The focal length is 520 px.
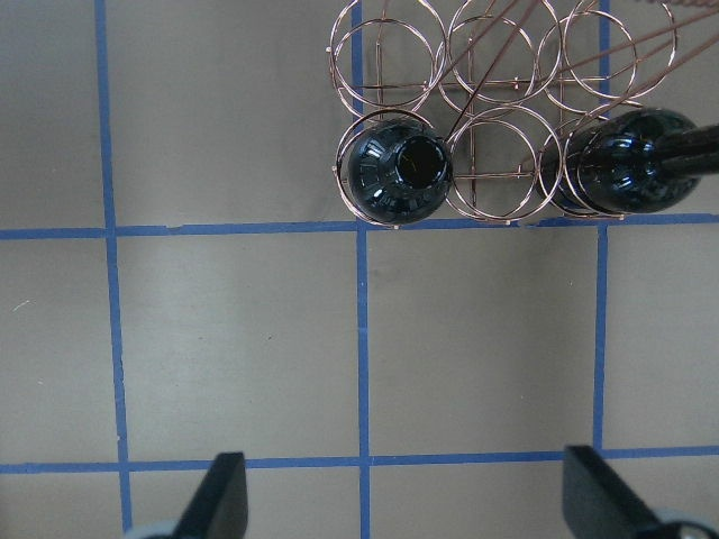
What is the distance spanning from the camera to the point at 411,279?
0.515 meters

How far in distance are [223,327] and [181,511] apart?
199mm

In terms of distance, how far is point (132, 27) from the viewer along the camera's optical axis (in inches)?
19.30

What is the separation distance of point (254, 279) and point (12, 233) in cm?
24.0

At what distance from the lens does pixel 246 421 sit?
1.726 feet

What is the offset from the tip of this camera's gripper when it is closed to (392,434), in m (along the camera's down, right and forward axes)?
(0.111, 0.016, 0.370)

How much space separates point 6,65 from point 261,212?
27.9cm

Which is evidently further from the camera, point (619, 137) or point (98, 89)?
point (98, 89)

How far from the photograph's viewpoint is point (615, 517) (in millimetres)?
115

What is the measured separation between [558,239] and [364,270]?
7.66 inches

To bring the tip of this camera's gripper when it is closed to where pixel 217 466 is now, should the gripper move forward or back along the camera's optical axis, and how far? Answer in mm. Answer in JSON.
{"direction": "back", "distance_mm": 26}

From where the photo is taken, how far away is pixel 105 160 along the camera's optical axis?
50.1 cm

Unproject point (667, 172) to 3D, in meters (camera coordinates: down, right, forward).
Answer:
(-0.057, 0.185, 0.317)

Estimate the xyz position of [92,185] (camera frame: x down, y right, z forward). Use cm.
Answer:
(-7.8, -26.6, 50.3)

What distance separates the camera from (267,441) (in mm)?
529

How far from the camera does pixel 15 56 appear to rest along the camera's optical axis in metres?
0.491

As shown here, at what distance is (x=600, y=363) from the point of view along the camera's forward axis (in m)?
0.526

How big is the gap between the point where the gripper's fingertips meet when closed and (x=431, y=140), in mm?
152

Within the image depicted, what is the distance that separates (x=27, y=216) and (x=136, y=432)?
240 mm

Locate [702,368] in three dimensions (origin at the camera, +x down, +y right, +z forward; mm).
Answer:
(105, 344, 528)

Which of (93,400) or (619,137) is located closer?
(619,137)

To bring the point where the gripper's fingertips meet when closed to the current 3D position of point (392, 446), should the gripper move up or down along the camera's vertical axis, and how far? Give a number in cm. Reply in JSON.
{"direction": "down", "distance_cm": 12.4}

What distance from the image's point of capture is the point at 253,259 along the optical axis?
1.678 ft

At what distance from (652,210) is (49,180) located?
52.5cm
